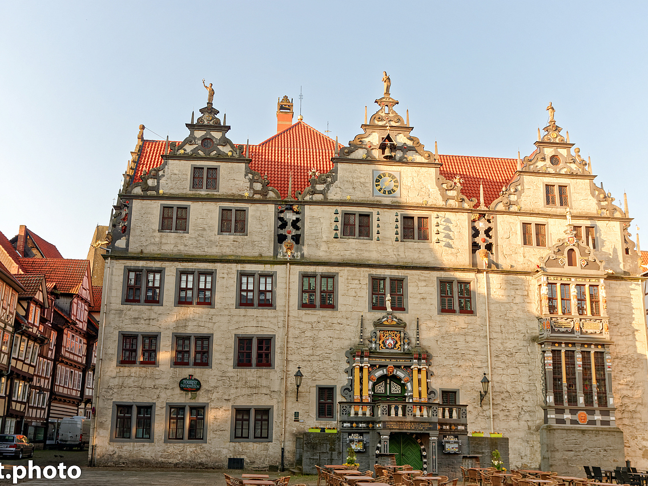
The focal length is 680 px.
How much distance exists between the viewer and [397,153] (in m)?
34.5

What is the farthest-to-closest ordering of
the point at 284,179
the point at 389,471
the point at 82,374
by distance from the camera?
the point at 82,374, the point at 284,179, the point at 389,471

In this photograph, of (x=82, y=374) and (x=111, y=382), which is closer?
(x=111, y=382)

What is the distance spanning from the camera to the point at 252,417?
30511 millimetres

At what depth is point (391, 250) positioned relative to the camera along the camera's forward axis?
3331cm

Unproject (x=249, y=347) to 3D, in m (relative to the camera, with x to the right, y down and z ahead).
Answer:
(-3.42, 4.81, 31.46)

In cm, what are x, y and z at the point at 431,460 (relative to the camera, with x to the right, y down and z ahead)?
(443, 893, 2822)

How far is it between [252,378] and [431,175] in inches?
524

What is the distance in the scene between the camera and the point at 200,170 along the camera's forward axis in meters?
33.5

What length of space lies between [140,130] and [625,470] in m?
29.9

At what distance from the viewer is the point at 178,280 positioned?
104 ft

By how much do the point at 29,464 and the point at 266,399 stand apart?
410 inches

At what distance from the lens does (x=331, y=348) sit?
104 ft

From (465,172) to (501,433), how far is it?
578 inches

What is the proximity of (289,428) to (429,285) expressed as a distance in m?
9.42

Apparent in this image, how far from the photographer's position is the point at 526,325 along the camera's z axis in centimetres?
3296

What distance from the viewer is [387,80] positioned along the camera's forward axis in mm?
35777

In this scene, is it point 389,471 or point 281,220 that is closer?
point 389,471

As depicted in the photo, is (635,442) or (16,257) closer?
(635,442)

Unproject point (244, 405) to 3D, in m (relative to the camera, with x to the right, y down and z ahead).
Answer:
(-3.59, 7.27, 30.61)

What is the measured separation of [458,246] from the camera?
111 feet

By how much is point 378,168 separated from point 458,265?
6.20m

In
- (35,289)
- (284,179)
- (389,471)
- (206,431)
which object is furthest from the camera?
(35,289)
